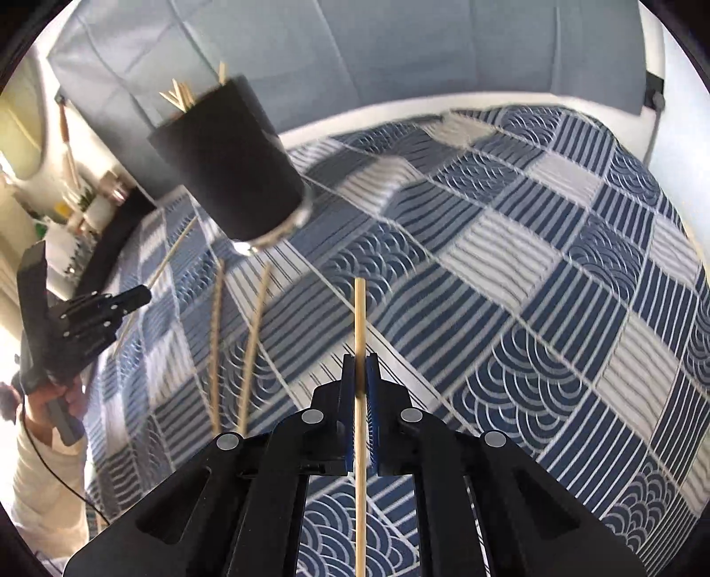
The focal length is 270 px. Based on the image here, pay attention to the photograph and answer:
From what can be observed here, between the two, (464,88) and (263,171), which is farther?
(464,88)

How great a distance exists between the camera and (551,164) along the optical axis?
0.215 m

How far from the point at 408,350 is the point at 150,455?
272 millimetres

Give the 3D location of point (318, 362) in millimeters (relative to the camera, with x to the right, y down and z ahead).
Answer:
(-25, 48, 188)

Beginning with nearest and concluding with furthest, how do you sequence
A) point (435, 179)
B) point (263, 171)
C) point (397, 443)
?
point (397, 443) → point (263, 171) → point (435, 179)

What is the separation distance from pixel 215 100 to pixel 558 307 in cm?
29.7

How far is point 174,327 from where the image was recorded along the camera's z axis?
0.259 m

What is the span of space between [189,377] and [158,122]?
51.9 centimetres

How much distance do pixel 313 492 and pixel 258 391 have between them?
0.283ft

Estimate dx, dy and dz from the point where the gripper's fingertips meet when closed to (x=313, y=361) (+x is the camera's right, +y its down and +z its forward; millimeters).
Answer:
(-30, 11, 60)

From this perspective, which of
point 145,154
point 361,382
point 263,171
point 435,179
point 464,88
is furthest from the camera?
point 145,154

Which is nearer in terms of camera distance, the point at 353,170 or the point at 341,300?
the point at 341,300

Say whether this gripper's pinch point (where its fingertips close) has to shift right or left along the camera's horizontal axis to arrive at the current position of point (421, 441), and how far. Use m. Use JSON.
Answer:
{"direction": "right", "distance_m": 0.018}

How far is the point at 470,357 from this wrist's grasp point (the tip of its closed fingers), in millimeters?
77

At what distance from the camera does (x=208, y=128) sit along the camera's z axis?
0.536 ft

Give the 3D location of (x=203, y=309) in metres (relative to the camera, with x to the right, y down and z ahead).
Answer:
(-0.160, 0.015, 0.257)

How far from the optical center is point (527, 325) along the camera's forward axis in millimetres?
154

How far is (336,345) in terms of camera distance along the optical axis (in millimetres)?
191

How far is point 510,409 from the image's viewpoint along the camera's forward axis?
133 millimetres

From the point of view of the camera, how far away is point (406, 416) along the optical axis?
0.077 metres

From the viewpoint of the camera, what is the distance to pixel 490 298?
0.172 metres

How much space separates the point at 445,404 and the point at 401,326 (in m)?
0.061

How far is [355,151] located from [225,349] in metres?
0.281

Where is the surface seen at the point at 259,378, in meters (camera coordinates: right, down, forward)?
(-0.073, 0.064, 0.196)

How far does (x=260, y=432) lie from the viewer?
172mm

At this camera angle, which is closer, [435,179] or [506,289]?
[506,289]

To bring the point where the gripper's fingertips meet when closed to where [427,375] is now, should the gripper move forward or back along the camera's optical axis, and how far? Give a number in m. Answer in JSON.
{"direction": "forward", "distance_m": 0.031}
